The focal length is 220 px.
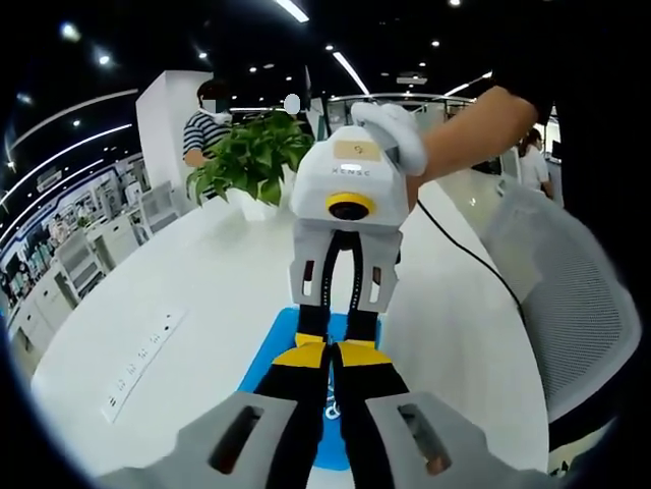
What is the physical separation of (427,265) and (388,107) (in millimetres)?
325

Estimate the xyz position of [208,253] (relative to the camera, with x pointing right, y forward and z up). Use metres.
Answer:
(-0.334, 0.521, -0.021)

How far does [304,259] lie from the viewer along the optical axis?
163mm

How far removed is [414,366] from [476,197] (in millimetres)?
3361

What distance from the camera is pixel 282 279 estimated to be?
391mm

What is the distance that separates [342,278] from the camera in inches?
14.78

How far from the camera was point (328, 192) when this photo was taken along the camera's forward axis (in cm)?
10.9

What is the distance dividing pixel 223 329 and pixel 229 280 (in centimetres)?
13.2

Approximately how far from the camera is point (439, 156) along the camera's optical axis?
19.5 centimetres

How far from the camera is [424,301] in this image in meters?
0.301

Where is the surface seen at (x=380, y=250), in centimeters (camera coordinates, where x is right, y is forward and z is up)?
(3.8, 15.8, -0.3)

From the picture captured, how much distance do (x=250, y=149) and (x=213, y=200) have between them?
0.744 meters

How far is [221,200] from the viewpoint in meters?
1.024

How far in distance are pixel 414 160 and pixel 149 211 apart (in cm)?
262.3

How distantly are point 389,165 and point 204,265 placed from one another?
50.8 cm

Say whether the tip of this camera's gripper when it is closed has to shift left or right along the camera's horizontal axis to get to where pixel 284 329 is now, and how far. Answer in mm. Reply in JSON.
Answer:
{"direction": "left", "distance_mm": 60}

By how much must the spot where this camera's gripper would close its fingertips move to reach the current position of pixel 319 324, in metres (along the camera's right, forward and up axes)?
(-0.011, 0.034, 0.001)

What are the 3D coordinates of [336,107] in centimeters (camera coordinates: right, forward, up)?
(17.1, 523.9, 393.1)

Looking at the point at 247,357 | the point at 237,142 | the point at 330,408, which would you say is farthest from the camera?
the point at 237,142

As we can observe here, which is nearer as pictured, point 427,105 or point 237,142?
point 237,142

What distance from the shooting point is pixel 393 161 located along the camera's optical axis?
117mm

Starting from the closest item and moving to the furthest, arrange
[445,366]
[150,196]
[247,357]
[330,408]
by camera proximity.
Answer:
[330,408] → [445,366] → [247,357] → [150,196]

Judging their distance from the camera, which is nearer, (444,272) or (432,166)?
(432,166)

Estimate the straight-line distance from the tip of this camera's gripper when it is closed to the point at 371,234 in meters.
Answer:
0.084

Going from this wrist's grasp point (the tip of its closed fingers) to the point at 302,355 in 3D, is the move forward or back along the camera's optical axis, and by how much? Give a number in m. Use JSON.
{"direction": "back", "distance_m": 0.024}

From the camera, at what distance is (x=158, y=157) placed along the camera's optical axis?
2163 mm

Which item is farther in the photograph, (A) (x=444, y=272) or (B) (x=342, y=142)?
(A) (x=444, y=272)
